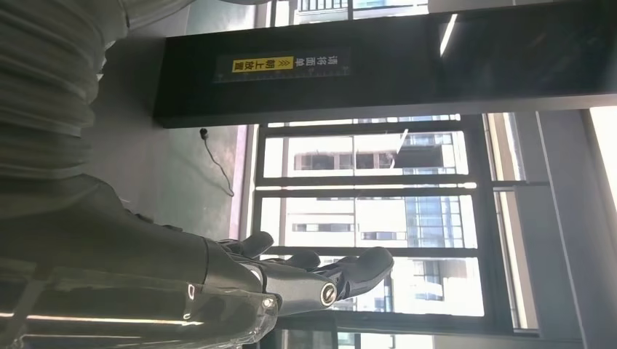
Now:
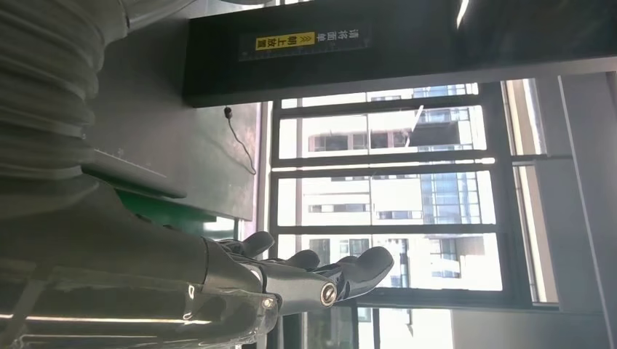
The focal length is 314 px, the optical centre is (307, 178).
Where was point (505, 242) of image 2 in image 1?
[486, 265]
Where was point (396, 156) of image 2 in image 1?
[381, 178]
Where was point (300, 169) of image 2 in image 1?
[284, 188]
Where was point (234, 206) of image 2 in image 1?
[209, 229]
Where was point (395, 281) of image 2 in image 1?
[379, 303]
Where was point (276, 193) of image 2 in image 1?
[259, 213]
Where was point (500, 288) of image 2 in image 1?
[482, 313]
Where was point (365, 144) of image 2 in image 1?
[351, 164]
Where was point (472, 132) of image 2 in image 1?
[455, 156]
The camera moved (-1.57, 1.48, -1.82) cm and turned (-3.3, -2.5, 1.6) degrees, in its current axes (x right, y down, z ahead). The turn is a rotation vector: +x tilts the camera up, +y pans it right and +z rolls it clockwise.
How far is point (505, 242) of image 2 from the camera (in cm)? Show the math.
Same point in image 1: (486, 265)
Lens distortion: small
With the camera's turn undone = (486, 265) rotated by (3.3, 2.5, -1.6) degrees = (504, 243)
Parallax in x = 504 − 505 = -1 px, too small to triangulate
Depth ≈ 248.3 cm
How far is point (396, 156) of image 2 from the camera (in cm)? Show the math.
Same point in image 1: (381, 178)
Lens distortion: small
With the camera's turn undone = (381, 178) rotated by (3.3, 2.5, -1.6) degrees = (395, 158)
Parallax in y = 158 − 156 = 2 px, too small to triangulate
Depth ≈ 288.5 cm
